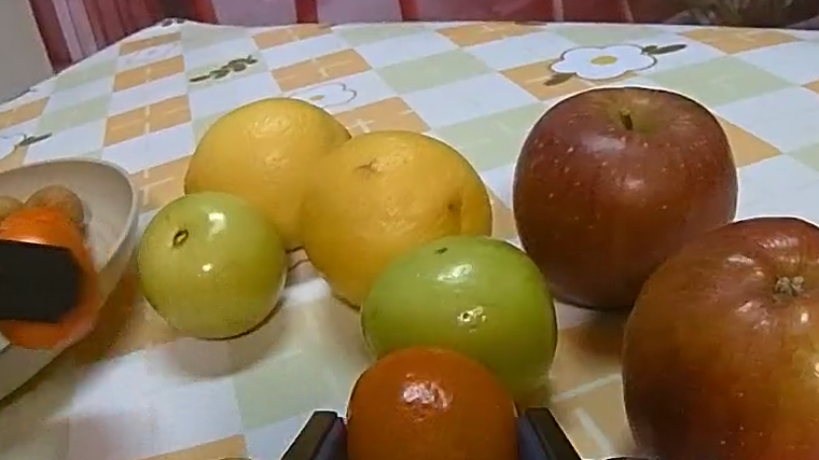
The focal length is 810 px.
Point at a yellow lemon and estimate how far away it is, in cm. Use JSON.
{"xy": [388, 193], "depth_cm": 22.0}
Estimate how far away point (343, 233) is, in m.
0.228
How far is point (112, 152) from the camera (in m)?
0.432
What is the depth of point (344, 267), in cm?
23.1
